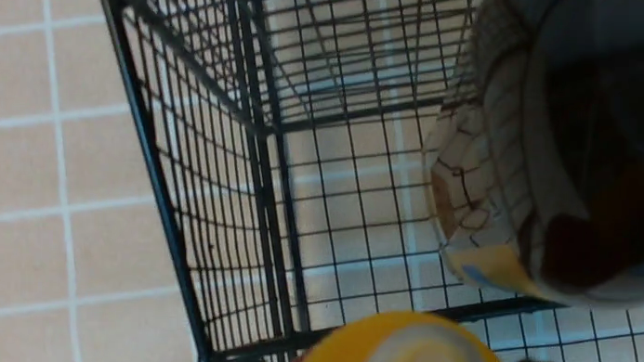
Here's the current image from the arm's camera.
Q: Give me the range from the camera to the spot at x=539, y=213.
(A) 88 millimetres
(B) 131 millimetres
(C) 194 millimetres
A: (B)
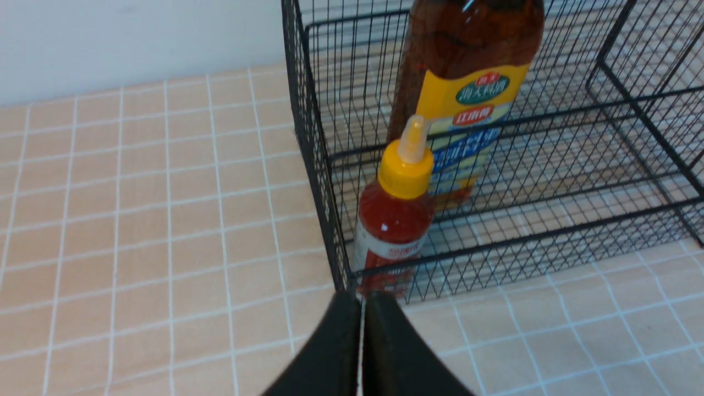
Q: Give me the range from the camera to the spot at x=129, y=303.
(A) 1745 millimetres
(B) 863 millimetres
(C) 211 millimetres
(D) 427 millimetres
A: (D)
